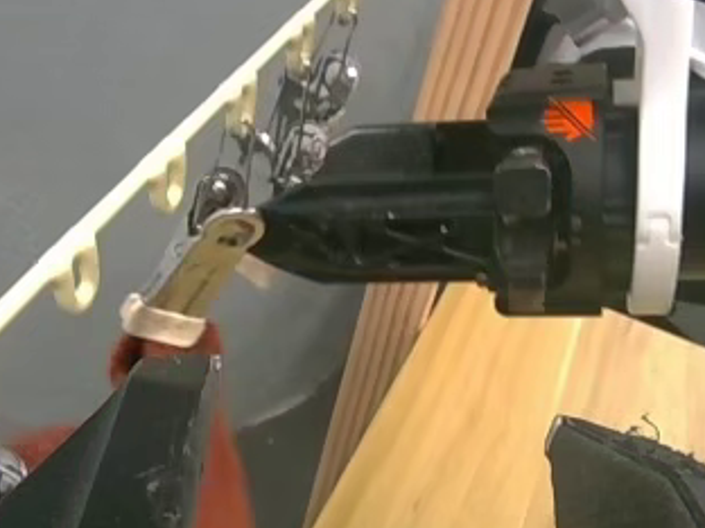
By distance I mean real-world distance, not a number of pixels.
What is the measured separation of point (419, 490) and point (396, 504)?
0.049 ft

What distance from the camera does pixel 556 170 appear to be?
20.7 cm

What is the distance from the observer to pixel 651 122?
0.20 m

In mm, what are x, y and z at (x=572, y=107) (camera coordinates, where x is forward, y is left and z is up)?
(212, -51, 36)

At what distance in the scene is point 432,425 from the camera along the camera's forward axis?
41.3 cm

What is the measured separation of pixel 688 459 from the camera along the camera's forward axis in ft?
0.29

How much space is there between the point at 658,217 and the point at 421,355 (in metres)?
0.26

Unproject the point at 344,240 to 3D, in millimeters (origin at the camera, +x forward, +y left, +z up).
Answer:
(218, 2, 5)

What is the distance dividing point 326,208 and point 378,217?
1.3 cm

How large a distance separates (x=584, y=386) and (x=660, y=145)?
30.7cm

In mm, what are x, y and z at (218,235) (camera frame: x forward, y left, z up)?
(206, 31, 6)

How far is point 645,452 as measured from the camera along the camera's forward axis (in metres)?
0.09

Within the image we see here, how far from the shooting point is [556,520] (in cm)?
10.4

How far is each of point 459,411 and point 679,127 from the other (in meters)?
0.25

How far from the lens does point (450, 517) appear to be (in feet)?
1.22

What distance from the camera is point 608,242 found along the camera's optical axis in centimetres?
21.1

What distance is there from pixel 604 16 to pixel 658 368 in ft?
1.23

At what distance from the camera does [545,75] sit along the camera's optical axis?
223mm
